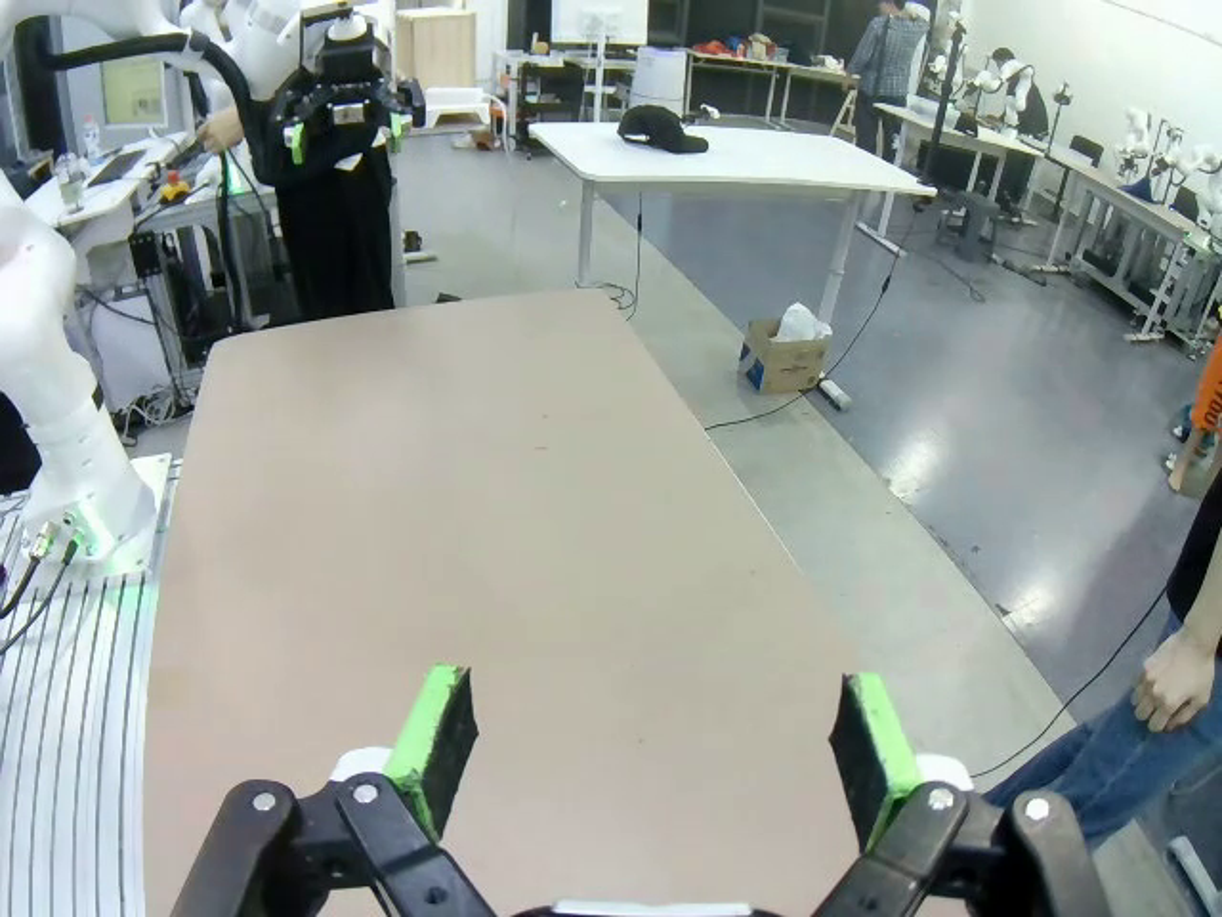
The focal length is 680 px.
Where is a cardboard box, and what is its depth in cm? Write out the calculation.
Location: (778, 367)
Edges: (744, 348), (820, 372)
Size in the image = sqrt((820 - 744)^2 + (372 - 348)^2) = 80 px
Real size ≈ 31.9 cm
Distance from the camera = focal length * real size / size in the image = 680 * 31.9 / 80 = 271.1 cm
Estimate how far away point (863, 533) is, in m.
2.06
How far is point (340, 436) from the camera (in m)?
0.75
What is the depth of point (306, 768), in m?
0.45
